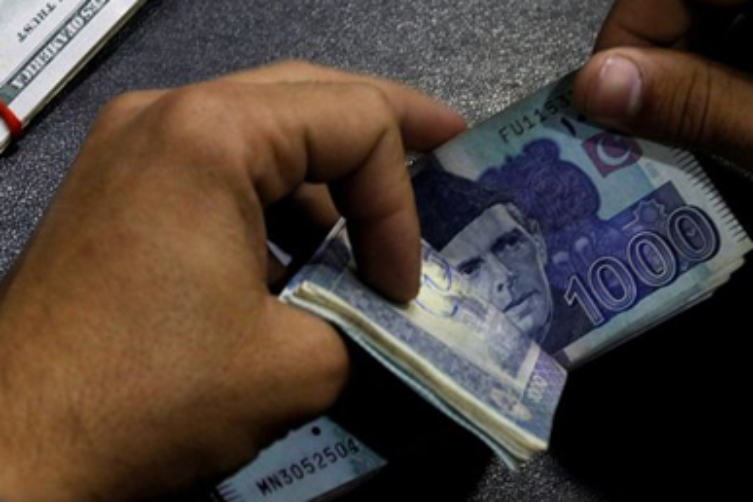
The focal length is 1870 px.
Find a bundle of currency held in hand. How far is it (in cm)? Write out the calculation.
Position in the image: (526, 267)
Edge pixels: (222, 485), (697, 166)
Size in pixels = √((697 - 222)² + (485 - 166)²) = 572 px
Actual size ≈ 13.5 cm
Depth = focal length × actual size / size in pixels = 1870 × 13.5 / 572 = 44.1 cm
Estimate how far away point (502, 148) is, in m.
0.443
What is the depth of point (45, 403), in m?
0.368
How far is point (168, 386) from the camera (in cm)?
36.8
